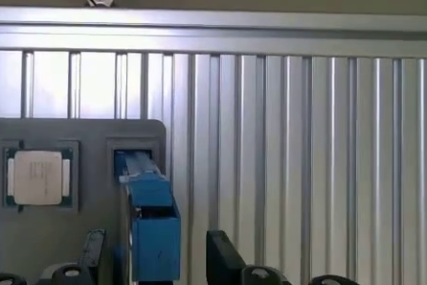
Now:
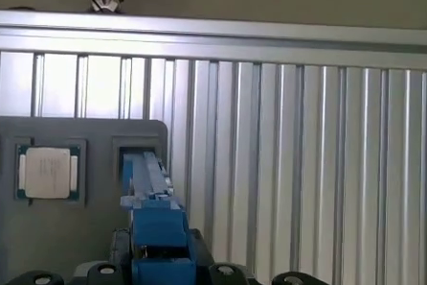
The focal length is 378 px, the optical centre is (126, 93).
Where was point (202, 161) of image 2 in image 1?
[204, 161]
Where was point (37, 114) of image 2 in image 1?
[28, 115]
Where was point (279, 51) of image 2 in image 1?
[283, 42]
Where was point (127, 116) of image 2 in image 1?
[124, 116]
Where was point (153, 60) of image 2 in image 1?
[150, 56]
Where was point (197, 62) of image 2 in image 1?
[197, 57]
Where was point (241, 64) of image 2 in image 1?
[244, 57]
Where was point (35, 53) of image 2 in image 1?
[24, 51]
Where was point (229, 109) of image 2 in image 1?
[232, 106]
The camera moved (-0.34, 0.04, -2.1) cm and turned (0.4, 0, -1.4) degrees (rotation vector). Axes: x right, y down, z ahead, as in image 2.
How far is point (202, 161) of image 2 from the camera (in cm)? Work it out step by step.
In image 1: (204, 161)
Lens distortion: small
Corrected for the turn = (204, 161) rotated by (-0.4, 0, 1.4) degrees = (202, 166)
Disparity in y = 166 - 161 = 5 px, too small to triangulate
Depth by eye ≈ 33.8 cm
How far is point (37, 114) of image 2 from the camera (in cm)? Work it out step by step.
In image 1: (28, 115)
Lens distortion: small
Corrected for the turn = (28, 115) rotated by (-0.4, 0, 1.4) degrees = (27, 115)
Disparity in x = 27 - 37 = -10 px
Pixels from centre = 27 - 126 = -99 px
Depth = (focal length * move right - pixels from centre * move ahead) / disparity = (378 * (-0.34) - (-99) * (-2.1)) / (-10) = (-128.52 - 207.9) / (-10) = -336.42 / (-10) = 33.6 cm
